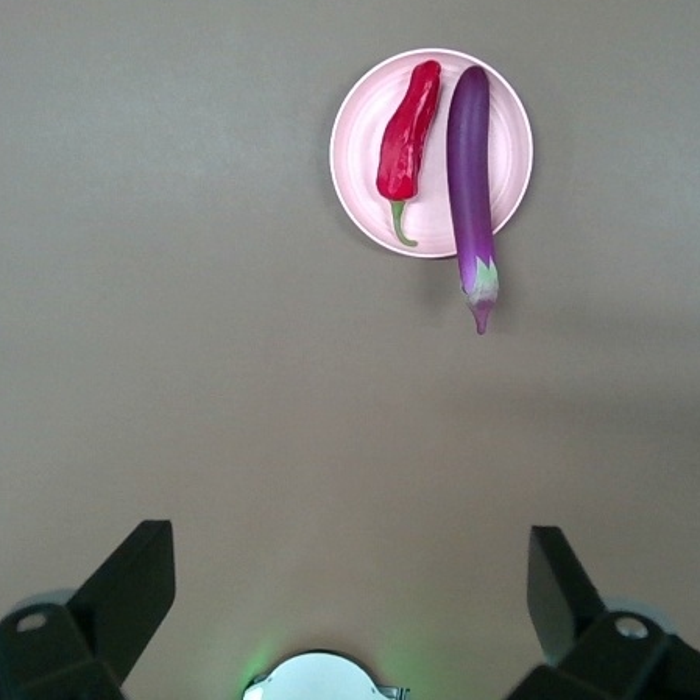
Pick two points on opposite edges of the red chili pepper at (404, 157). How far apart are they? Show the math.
Actual size ≈ 15.2 cm
Edge pixels: (394, 224), (418, 65)
Size in pixels = √((418 - 394)² + (224 - 65)²) = 161 px
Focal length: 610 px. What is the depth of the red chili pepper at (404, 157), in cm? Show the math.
Distance = focal length · actual size / size in pixels = 610 · 15.2 / 161 = 57.6 cm
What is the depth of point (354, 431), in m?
0.675
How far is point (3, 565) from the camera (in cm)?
71.7
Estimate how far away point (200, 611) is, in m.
0.724
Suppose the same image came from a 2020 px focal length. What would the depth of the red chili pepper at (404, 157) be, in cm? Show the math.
Distance = focal length · actual size / size in pixels = 2020 · 15.2 / 161 = 190.7 cm
